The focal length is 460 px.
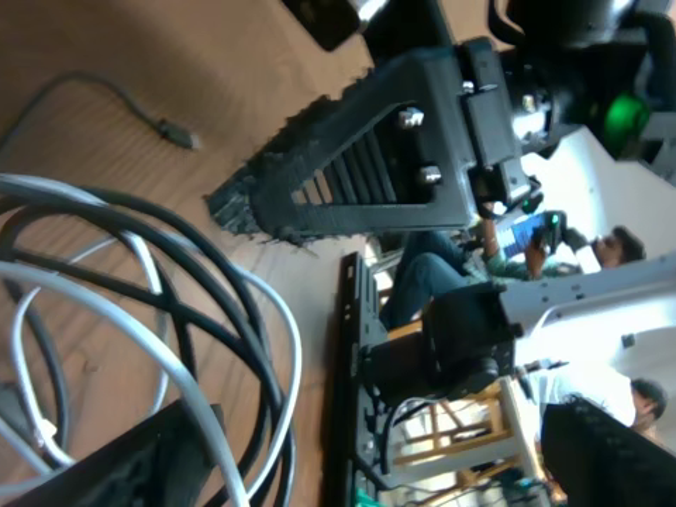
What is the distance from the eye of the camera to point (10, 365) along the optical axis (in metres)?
0.191

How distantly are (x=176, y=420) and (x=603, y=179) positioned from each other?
3.900 metres

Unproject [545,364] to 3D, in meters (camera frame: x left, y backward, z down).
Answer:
(-0.197, -0.415, 0.105)

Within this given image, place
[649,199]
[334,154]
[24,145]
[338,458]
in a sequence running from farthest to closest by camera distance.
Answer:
[649,199] → [338,458] → [24,145] → [334,154]

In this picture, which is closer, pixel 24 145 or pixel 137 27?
pixel 24 145

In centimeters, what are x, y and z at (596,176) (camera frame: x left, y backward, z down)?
(-199.9, -334.6, -59.5)

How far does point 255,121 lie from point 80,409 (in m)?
0.384

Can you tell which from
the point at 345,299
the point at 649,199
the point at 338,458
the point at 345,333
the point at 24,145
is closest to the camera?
the point at 24,145

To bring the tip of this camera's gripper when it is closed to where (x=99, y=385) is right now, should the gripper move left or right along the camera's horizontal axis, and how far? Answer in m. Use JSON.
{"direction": "left", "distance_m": 0.118}

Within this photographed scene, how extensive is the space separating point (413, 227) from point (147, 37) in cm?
33.2

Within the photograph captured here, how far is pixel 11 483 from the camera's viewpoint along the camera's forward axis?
0.175 metres

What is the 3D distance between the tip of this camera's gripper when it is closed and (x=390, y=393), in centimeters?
34.5

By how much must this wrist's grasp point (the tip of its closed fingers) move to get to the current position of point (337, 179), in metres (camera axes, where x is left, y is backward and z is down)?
(0.008, -0.065, -0.059)

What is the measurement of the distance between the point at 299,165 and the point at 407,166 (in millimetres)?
41

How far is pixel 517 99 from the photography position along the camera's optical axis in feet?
0.671

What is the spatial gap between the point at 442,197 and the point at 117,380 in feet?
0.584

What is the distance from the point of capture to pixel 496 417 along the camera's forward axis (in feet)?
5.473

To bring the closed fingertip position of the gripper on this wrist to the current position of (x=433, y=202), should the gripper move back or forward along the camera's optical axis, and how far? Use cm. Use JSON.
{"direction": "forward", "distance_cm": 6.7}

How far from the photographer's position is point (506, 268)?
6.175 feet

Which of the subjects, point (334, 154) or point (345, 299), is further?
point (345, 299)

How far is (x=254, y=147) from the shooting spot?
492 millimetres

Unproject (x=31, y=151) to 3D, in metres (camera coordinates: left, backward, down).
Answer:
(0.152, -0.242, -0.051)

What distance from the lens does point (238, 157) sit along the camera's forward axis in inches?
17.76

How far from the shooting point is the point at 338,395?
0.419 m

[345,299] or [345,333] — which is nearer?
[345,333]

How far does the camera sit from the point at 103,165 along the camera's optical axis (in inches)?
11.17
